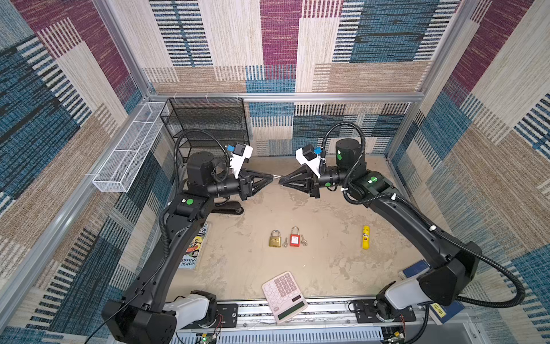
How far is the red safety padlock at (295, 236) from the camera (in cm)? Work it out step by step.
True size ≈ 9.3 cm
Edge pixels: (295, 225), (295, 247)
Apparent size = 247 - 225 = 22 px
Focal length ≈ 220 px
Distance = focal length · true size / apparent size = 220 · 9.3 / 22 = 93.0 cm
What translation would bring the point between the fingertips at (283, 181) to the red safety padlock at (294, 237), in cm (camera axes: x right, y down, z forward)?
5.6, 23.6, 27.1
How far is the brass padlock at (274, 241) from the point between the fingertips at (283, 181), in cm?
36.9
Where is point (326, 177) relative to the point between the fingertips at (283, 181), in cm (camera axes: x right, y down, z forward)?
11.6, -1.1, -4.6
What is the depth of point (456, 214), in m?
0.817
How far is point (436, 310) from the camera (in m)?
0.736
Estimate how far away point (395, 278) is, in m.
0.826
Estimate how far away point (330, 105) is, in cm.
105.2
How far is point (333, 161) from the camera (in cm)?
123.0
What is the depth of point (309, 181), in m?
0.590
